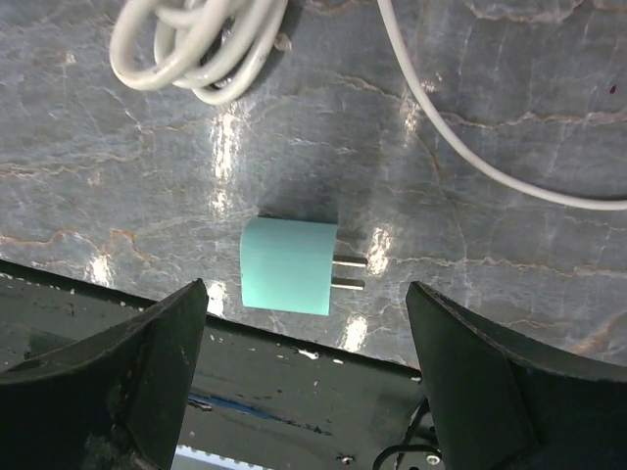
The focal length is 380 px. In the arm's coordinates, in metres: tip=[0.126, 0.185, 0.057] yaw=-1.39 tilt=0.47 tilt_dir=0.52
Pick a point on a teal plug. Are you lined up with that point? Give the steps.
Teal plug: pixel (286, 255)
Going straight down, the gripper lands at: (315, 262)
Gap right in the image: about -0.013 m
Gap up in the image: about 0.002 m
Image right, in the arm's axes = (cos(yaw), sin(yaw)) = (cos(-1.39), sin(-1.39)) = (0.180, -0.984)
Image up, in the arm's axes = (-sin(yaw), cos(yaw)) = (0.984, 0.180)
Move = gap right * image right + gap up * image up = -0.013 * (0.180, -0.984) + 0.002 * (0.984, 0.180) = (0.000, 0.013) m
New position = tip + move = (0.126, 0.185) + (0.000, 0.013) = (0.126, 0.198) m
Distance to move = sqrt(0.000^2 + 0.013^2) = 0.013 m
Lined up (within 0.02 m)? 0.013 < 0.02, so yes
